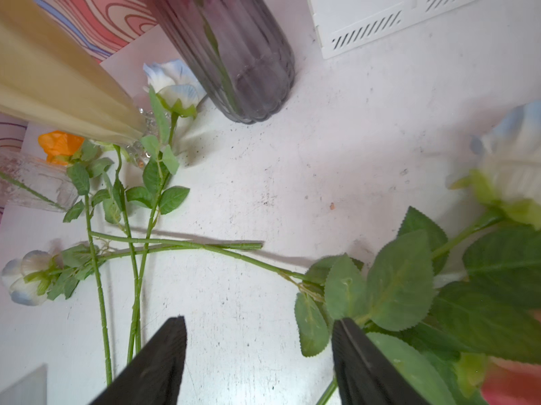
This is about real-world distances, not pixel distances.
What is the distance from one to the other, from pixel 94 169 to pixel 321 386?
0.441 metres

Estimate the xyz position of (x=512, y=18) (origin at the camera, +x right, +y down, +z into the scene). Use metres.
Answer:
(0.195, -0.138, 0.189)

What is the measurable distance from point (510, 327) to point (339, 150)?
0.159 meters

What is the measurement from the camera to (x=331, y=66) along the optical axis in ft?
0.817

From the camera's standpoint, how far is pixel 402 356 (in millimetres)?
142

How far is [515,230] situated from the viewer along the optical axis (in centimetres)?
13.5

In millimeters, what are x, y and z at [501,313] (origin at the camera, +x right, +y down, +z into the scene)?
(122, 55, 123)

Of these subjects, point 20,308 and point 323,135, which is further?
point 20,308

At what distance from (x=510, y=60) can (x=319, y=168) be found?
0.163 meters

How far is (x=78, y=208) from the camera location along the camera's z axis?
14.48 inches

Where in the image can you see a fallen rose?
[539,154]

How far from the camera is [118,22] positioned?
46.5cm

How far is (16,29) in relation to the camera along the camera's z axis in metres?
0.175

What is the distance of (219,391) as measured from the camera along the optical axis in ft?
0.721

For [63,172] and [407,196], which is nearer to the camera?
[407,196]

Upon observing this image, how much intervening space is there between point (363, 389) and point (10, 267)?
20.35 inches

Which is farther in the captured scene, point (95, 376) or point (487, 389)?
point (95, 376)

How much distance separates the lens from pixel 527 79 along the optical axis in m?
0.177
